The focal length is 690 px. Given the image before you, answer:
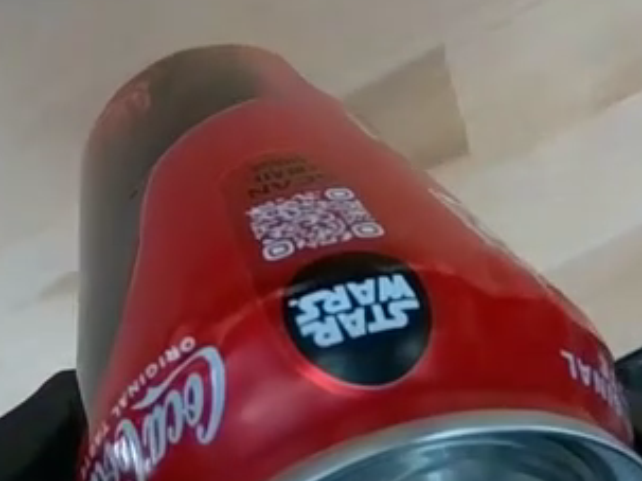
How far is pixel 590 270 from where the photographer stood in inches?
8.90

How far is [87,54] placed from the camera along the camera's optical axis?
0.150m

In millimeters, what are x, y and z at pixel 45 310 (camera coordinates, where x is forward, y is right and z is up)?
(173, -73, -18)

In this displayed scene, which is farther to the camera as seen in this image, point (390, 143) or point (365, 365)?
point (390, 143)

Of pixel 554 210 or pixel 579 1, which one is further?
pixel 554 210

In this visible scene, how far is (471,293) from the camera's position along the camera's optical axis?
6.7 cm

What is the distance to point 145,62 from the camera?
155mm

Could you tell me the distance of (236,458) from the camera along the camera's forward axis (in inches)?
2.35

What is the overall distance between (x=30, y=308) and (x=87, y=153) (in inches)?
1.90

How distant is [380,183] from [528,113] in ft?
0.401

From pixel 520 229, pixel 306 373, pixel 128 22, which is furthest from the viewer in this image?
pixel 520 229

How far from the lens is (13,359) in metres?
0.177

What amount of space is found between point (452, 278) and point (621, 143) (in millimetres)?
161

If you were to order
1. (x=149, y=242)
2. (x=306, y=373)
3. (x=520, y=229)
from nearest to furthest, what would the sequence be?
(x=306, y=373)
(x=149, y=242)
(x=520, y=229)

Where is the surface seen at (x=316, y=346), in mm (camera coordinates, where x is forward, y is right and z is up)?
(62, 0, -10)

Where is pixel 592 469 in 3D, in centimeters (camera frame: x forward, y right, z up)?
(7.0, 2.7, -2.3)

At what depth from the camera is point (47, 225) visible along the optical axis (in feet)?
0.537

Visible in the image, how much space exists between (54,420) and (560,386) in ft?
0.188

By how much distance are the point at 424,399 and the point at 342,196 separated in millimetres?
27

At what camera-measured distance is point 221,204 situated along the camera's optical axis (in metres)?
0.081

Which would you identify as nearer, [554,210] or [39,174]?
[39,174]

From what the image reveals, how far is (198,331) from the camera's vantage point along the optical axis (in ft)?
0.213
